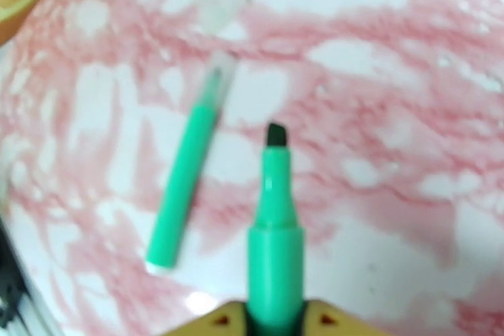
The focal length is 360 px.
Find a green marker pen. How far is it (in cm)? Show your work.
Position in the image: (276, 235)
Endpoints: (248, 270), (303, 270)
Size in pixels = 303 - 248 = 55 px
Actual size ≈ 1.3 cm
Depth = focal length * actual size / size in pixels = 360 * 1.3 / 55 = 8.5 cm
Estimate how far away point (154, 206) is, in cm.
19.8
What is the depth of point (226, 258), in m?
0.173
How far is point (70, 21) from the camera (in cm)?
31.9
